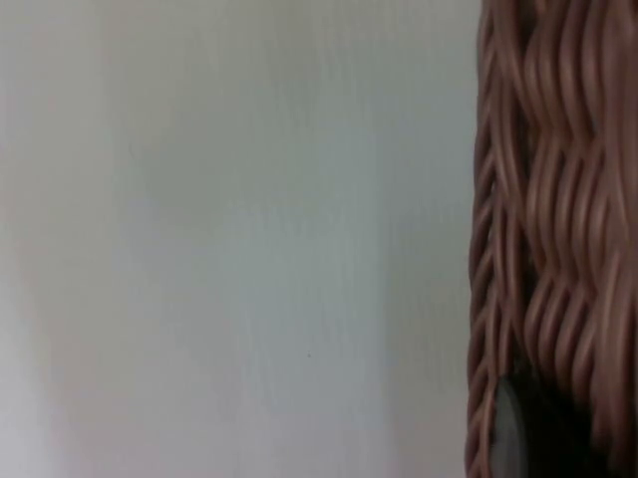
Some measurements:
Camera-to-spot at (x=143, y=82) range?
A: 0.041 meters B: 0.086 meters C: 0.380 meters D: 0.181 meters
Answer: D
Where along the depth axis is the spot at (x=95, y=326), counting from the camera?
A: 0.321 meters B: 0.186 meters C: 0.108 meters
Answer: B
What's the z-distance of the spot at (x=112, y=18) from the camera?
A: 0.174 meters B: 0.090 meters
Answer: A
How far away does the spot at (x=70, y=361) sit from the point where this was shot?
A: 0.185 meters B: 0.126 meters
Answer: A
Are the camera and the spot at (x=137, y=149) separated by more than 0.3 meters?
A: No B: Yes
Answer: A
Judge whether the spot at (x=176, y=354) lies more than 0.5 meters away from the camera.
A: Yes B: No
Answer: B
